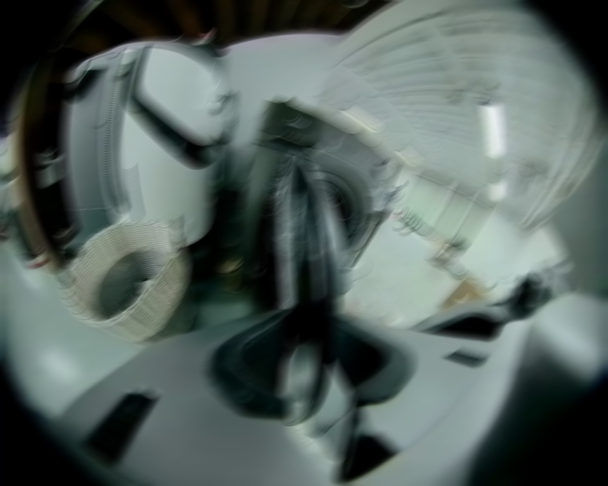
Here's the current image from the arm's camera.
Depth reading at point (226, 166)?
Roughly 1232 mm.
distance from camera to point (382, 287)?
Roughly 1762 mm.
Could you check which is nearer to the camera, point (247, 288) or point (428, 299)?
Point (247, 288).
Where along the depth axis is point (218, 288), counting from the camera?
Roughly 679 mm.
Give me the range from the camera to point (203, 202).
Roughly 586 mm.
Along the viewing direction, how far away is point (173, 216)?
Roughly 422 mm.
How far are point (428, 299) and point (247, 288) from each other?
Roughly 2700 mm.
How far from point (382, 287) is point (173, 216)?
Roughly 2148 mm.
